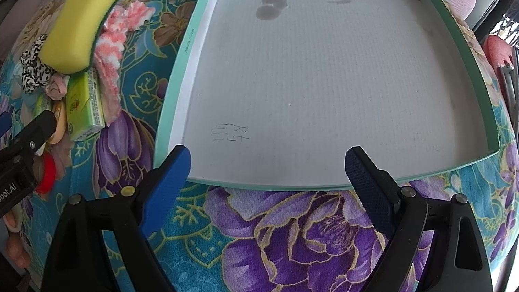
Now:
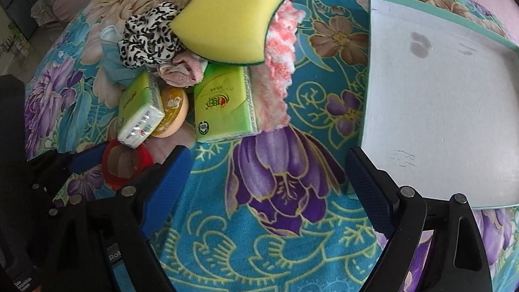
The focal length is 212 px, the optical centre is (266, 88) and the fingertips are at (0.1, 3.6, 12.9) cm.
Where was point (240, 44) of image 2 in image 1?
[67, 57]
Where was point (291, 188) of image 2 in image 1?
[130, 170]
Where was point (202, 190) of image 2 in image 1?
[80, 181]
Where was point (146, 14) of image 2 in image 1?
[30, 48]
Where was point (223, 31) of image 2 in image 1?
[60, 50]
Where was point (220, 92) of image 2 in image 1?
[75, 98]
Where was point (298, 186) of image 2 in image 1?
[135, 168]
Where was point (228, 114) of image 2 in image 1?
[79, 114]
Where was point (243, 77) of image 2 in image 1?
[87, 82]
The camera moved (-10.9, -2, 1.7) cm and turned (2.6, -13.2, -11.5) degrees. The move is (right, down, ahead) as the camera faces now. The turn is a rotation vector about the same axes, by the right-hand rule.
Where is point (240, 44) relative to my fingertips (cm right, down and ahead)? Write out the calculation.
Same point in image 1: (67, 57)
Lens distortion: too large to triangulate
Depth ≈ 13.3 cm
Right of the camera = (x - centre x) · depth / focal length = (240 - 266) · 13.3 / 212 = -1.6 cm
Down from the camera = (y - centre y) · depth / focal length = (44 - 88) · 13.3 / 212 = -2.8 cm
From the fingertips = (right, down, depth) - fingertips = (-1.6, -2.8, 13.3) - (0.1, 3.6, 12.9) = (-1.7, -6.4, 0.4) cm
Between the fingers? no
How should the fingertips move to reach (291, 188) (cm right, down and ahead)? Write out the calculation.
Same point in image 1: (130, 170)
Lens distortion: too large to triangulate
Depth ≈ 14.5 cm
Right of the camera ≈ 1.9 cm
Down from the camera ≈ 7.5 cm
From the fingertips = (right, down, depth) - fingertips = (1.9, 7.5, 14.5) - (0.1, 3.6, 12.9) = (1.8, 3.9, 1.6) cm
Between the fingers? no
